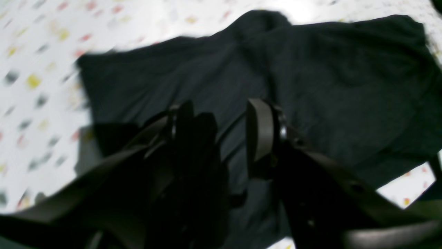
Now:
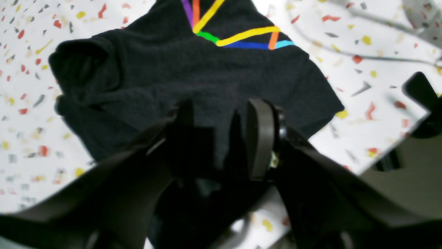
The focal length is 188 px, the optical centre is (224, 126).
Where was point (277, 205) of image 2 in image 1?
hidden
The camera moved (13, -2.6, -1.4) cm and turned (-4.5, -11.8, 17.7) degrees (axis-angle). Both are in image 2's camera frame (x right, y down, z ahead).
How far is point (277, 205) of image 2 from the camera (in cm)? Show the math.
Match in image 1: hidden, so can't triangulate
Estimated depth ~ 18.2 cm
